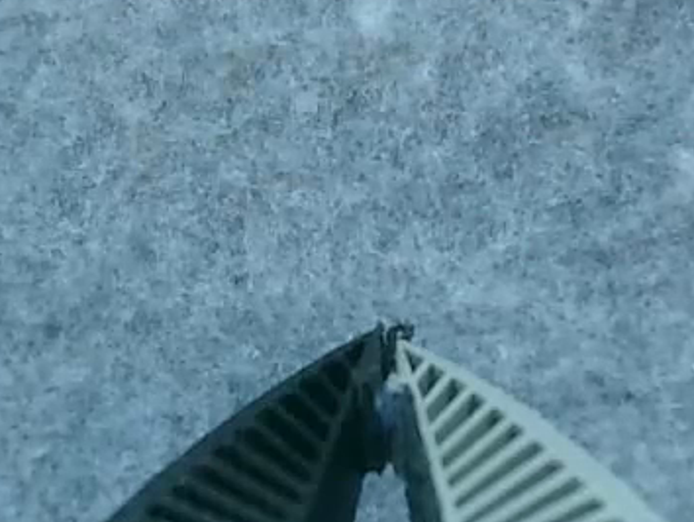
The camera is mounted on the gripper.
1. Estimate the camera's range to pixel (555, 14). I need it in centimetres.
Pixel (555, 14) sits about 13.9 centimetres away.
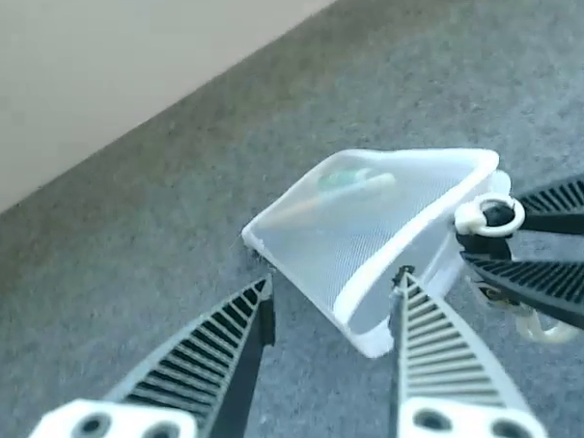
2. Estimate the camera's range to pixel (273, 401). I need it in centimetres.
Pixel (273, 401) sits about 33.2 centimetres away.
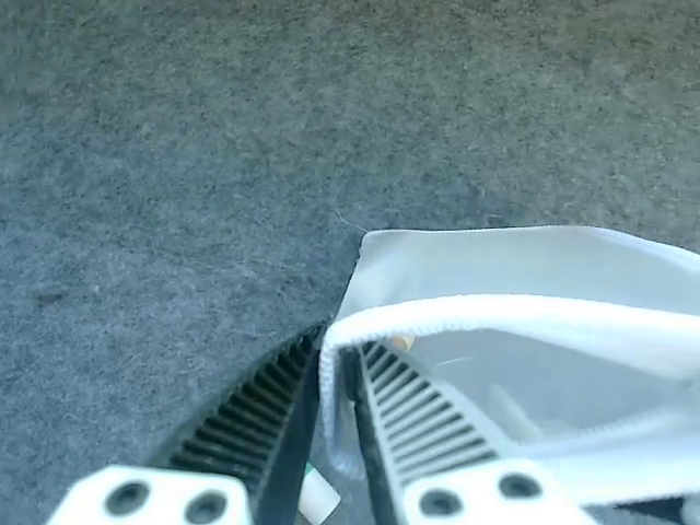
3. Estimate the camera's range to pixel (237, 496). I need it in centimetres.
Pixel (237, 496) sits about 7.4 centimetres away.
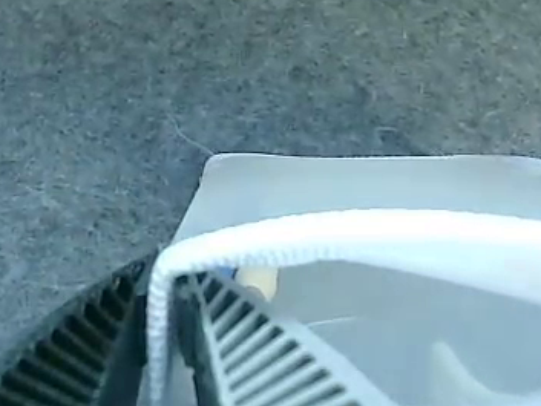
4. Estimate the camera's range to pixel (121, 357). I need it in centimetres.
Pixel (121, 357) sits about 10.7 centimetres away.
